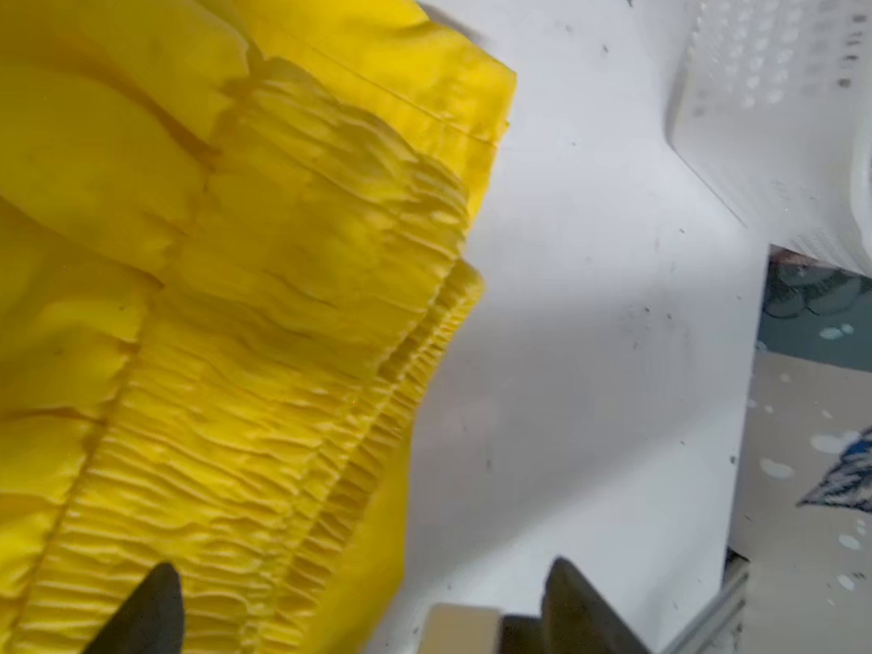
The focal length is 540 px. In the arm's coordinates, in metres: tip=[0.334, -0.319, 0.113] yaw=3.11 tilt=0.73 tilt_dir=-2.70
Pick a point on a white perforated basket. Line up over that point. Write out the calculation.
White perforated basket: at (843, 29)
Where the gripper would land: (157, 408)
Gap right in the picture ≈ 0.296 m
Gap up in the picture ≈ 0.132 m
Picture right, in the arm's axes = (cos(yaw), sin(yaw)) = (cos(3.11), sin(3.11)) = (-1.000, 0.032)
Picture up, in the arm's axes = (-sin(yaw), cos(yaw)) = (-0.032, -1.000)
Move = gap right × picture right + gap up × picture up = 0.296 × (-1.000, 0.032) + 0.132 × (-0.032, -1.000) = (-0.300, -0.123) m
Goal = tip + move = (0.334, -0.319) + (-0.300, -0.123) = (0.034, -0.442) m
Distance to move = √((-0.300)² + (-0.123)²) = 0.324 m
Already lined up (within 0.02 m)? 0.324 ≥ 0.02, so no
